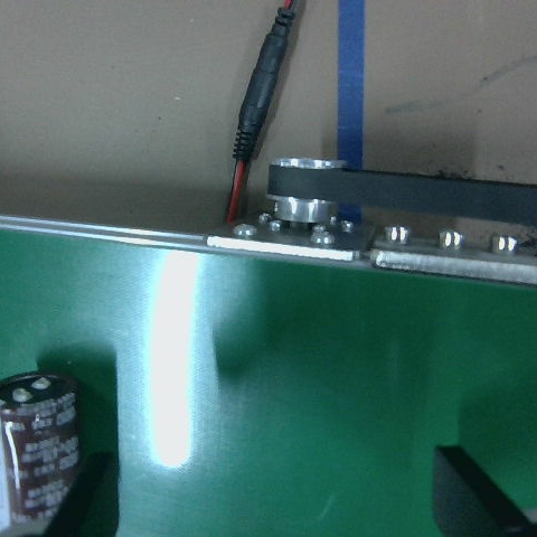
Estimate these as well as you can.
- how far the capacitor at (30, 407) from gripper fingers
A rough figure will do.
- 8 centimetres
